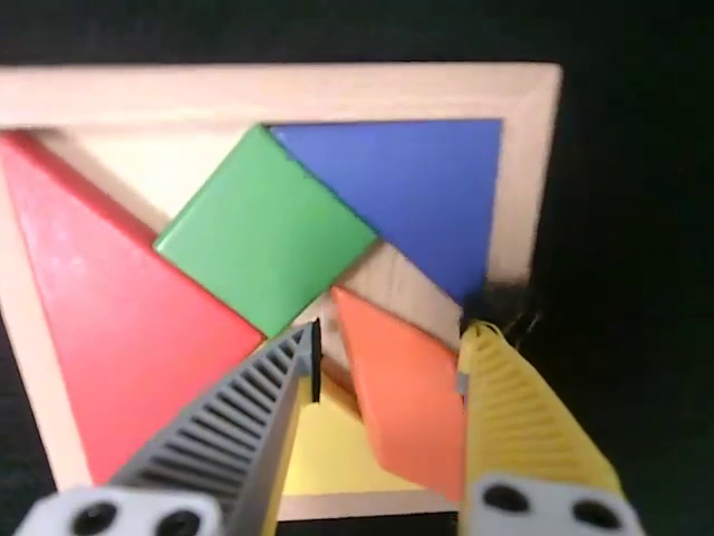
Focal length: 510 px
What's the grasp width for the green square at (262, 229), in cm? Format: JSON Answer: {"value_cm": 3.5}
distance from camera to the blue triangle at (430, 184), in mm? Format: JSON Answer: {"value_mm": 111}
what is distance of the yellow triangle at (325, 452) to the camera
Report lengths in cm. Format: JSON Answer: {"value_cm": 13.9}
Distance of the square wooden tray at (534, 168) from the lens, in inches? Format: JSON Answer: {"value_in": 4.3}
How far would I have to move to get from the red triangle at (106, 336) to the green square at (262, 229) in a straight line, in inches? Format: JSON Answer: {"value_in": 1.8}
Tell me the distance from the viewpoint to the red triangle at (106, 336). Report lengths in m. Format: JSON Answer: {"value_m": 0.118}
